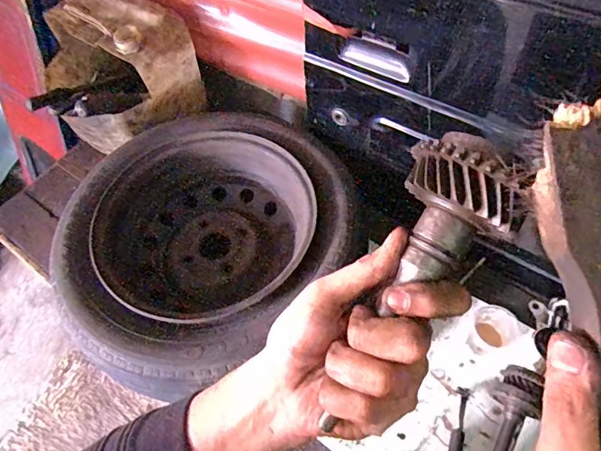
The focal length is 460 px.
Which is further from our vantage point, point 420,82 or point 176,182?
point 176,182

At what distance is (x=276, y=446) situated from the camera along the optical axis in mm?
294

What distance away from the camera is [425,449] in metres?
0.731

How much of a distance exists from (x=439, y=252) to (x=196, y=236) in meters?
0.704

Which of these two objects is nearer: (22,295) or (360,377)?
(360,377)

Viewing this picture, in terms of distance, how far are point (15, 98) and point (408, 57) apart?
119.8 centimetres

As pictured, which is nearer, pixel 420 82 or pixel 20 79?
pixel 420 82

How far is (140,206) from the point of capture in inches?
33.42

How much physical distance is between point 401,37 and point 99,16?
669 millimetres

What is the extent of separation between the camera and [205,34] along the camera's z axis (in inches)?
37.24

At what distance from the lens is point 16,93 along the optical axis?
4.249 feet

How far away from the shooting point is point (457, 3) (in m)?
0.580

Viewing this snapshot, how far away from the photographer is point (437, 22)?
1.985ft

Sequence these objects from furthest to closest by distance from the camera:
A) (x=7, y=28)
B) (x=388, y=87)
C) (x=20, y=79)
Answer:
(x=20, y=79), (x=7, y=28), (x=388, y=87)

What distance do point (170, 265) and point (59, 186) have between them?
402mm

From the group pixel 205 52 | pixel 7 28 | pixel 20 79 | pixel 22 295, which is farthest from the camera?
pixel 22 295

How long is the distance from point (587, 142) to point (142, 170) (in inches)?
31.45

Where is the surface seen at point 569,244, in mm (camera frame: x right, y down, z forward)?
(111, 7, 199)

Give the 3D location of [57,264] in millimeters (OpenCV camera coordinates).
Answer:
(-399, 64, 739)

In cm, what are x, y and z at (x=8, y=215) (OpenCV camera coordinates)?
(-66.7, -2.2, 101.6)

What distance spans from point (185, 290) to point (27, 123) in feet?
3.247

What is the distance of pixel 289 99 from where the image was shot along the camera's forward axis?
1.038 metres

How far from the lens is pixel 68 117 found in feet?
3.102
